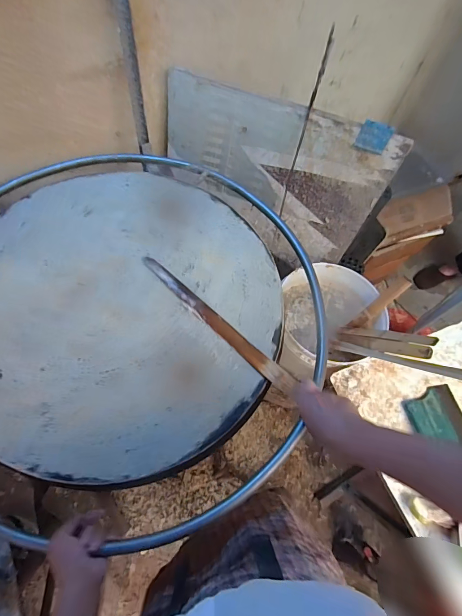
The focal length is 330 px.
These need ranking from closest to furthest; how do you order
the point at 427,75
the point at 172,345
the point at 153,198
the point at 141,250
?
1. the point at 172,345
2. the point at 141,250
3. the point at 153,198
4. the point at 427,75

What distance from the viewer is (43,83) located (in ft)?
2.415

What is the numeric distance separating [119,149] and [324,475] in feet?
4.338

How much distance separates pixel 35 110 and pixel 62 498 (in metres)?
1.133

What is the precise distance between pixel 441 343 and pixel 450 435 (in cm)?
22.9

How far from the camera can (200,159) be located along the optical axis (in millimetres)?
988

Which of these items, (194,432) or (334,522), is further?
(334,522)

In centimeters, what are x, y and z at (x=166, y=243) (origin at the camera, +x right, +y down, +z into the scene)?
(-14.1, -13.1, 68.1)

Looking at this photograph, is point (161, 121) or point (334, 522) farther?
point (334, 522)

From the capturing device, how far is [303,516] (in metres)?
1.226

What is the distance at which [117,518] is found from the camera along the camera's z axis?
1.019 meters

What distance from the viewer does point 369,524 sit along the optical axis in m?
1.206

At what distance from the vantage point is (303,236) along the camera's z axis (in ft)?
3.454

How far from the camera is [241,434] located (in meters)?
1.121

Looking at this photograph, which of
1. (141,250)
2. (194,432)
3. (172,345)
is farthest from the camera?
(141,250)

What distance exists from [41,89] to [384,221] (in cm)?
111.8

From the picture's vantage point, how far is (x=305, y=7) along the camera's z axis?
90.9cm

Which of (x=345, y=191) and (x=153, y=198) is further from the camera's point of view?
(x=345, y=191)

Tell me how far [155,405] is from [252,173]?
0.707 metres

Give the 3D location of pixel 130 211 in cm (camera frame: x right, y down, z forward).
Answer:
(-22.8, -20.9, 71.2)

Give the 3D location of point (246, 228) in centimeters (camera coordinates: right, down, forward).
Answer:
(2.6, -16.8, 72.4)

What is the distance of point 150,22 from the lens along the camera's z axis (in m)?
0.750

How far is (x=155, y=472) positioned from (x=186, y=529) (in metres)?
0.089
